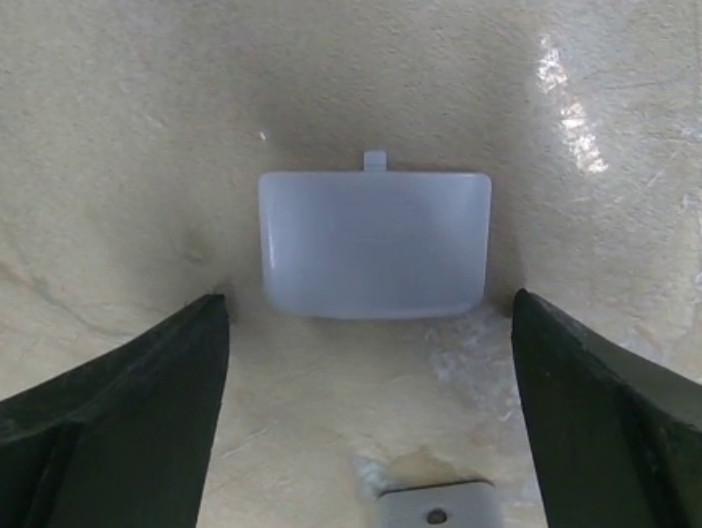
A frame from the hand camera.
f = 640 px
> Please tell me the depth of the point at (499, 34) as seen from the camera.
4.6 inches
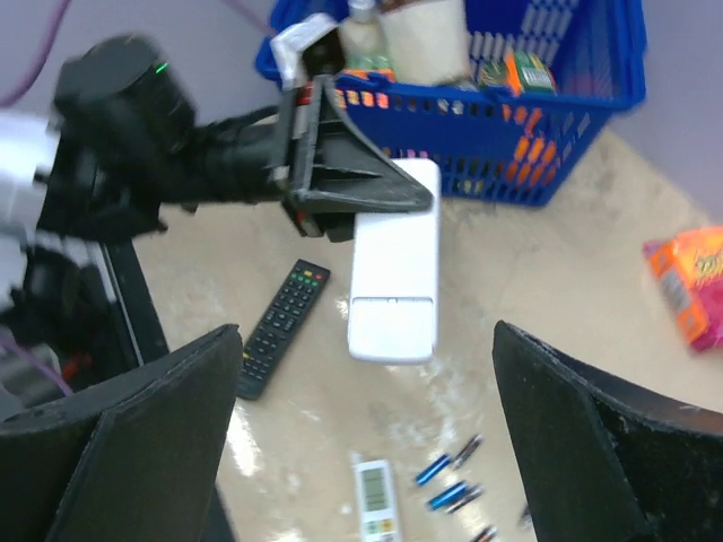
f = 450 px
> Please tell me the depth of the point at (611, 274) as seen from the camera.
21.9 inches
